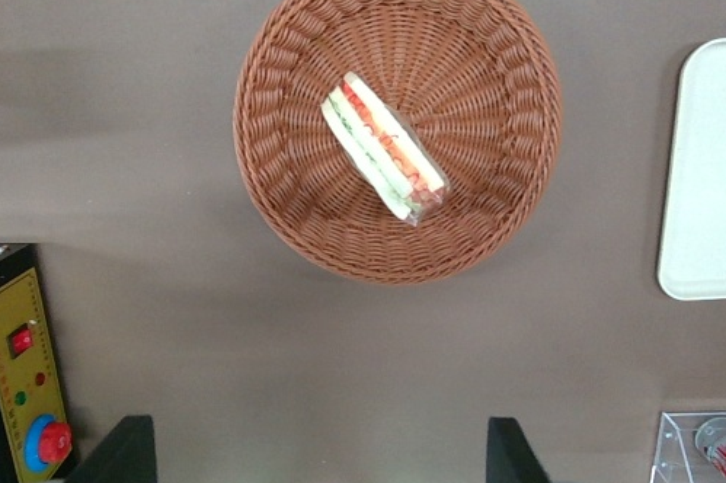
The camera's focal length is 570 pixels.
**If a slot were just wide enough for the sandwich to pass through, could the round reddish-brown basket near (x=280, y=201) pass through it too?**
no

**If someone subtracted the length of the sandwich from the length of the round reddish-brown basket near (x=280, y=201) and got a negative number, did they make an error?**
yes

